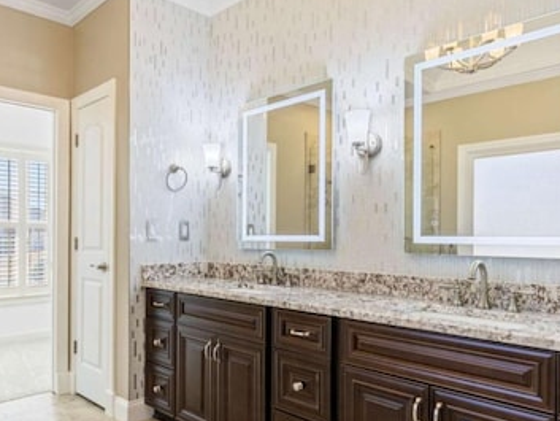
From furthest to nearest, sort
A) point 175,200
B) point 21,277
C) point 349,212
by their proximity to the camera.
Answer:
point 21,277, point 175,200, point 349,212

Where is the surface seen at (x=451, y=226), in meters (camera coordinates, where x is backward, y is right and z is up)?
(-2.38, 0.78, -0.08)

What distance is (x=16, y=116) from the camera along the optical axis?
5158 millimetres

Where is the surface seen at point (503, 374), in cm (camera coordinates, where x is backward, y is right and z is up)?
(-167, 71, -54)

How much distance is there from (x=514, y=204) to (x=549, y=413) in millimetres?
929

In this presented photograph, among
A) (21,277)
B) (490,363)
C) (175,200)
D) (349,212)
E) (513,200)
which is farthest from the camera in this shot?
(21,277)

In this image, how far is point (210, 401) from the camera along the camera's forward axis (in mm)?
2581

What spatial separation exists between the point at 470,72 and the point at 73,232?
9.01 ft

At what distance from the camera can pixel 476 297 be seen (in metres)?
2.23

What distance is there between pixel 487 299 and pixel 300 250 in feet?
3.52

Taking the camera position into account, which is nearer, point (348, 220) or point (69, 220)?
point (348, 220)

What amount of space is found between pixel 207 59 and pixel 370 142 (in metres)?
1.53

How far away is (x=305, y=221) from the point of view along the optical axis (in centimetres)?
292

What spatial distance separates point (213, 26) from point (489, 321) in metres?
2.74

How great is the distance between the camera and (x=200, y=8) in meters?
3.44

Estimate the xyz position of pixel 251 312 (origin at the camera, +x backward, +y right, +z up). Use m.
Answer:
(-2.40, -0.15, -0.52)

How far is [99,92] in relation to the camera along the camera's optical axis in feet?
10.5

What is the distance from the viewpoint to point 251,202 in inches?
127

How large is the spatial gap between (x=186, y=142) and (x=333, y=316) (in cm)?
180

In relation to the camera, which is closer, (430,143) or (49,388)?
(430,143)

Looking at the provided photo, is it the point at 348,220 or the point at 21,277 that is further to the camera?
the point at 21,277

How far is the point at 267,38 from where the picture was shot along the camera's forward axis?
126 inches

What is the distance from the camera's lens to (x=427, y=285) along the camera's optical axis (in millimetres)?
2423
